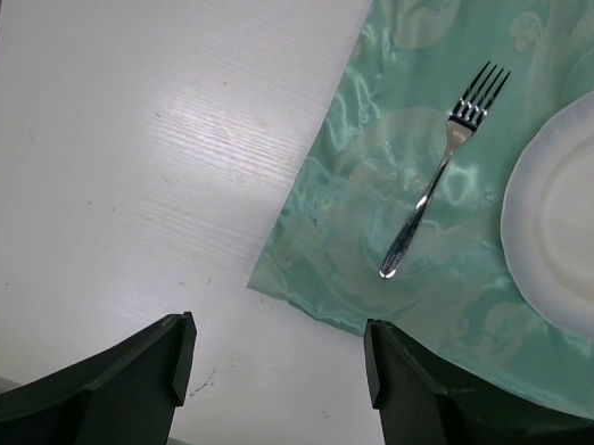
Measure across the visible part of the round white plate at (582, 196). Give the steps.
Physical span ≈ 18.7 cm
Edges: (579, 99), (579, 334)
Span in the image = 334 - 99 = 235 px
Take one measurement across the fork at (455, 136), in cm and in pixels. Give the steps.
Physical span ≈ 18.6 cm
Edges: (381, 265), (496, 65)
Span in the image = √((496 - 381)² + (265 - 65)²) = 231 px
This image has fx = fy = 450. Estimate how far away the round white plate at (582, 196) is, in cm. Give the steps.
Distance from the camera = focal length × physical span / span in the image = 450 × 18.7 / 235 = 35.8 cm
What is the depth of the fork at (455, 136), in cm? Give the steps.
Distance from the camera = focal length × physical span / span in the image = 450 × 18.6 / 231 = 36.2 cm
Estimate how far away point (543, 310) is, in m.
0.368
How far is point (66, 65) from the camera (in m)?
0.378
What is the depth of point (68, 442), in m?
0.075
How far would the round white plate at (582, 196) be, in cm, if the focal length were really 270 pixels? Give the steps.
Distance from the camera = focal length × physical span / span in the image = 270 × 18.7 / 235 = 21.5 cm
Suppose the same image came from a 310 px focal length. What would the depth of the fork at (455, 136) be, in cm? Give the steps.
Distance from the camera = focal length × physical span / span in the image = 310 × 18.6 / 231 = 25.0 cm
